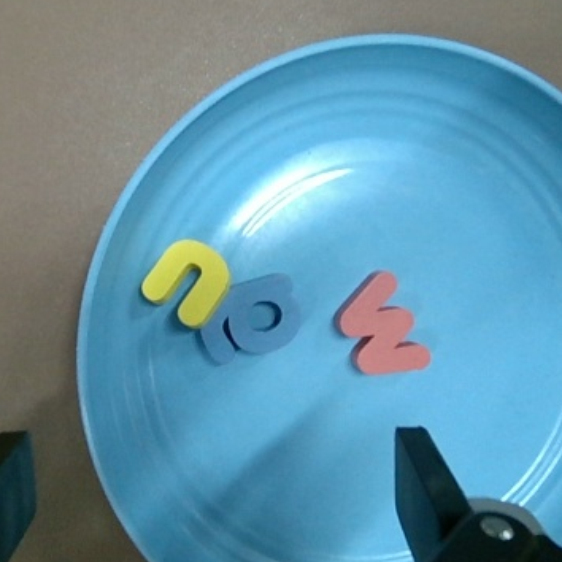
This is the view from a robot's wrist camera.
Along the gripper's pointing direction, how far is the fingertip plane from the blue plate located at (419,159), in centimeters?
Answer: The blue plate located at (419,159) lies ahead of the gripper tips, along the gripper axis, by 5.7 cm.
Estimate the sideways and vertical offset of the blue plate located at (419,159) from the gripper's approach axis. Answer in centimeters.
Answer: In the end effector's frame, pointing the fingers straight at the blue plate located at (419,159) calls for a shift of 6.8 cm to the right and 7.2 cm up.
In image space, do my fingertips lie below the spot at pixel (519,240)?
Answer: Yes.
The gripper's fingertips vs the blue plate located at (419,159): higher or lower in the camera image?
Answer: The gripper's fingertips are lower in the camera image.
